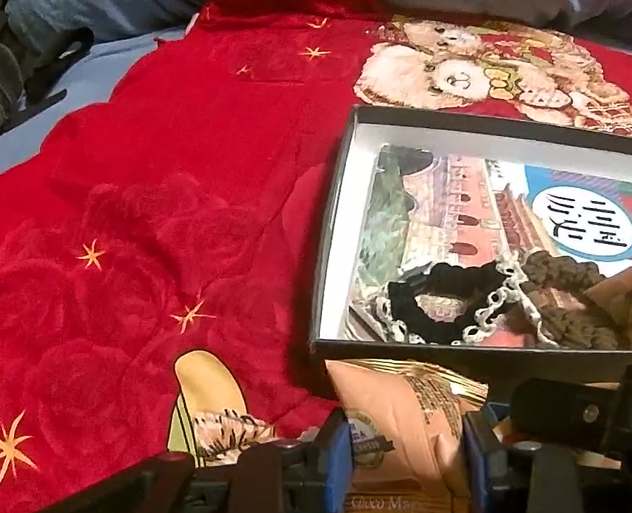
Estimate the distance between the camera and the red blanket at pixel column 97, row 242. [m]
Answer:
About 0.296 metres
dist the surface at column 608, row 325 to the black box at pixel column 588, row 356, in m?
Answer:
About 0.044 metres
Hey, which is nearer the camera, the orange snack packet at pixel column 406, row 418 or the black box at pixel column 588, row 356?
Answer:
The orange snack packet
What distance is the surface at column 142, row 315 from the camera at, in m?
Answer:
About 0.258 metres
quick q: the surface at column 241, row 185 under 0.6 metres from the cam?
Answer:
Yes
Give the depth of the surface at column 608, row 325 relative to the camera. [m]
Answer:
About 0.221 metres
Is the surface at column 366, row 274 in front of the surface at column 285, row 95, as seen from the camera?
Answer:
Yes
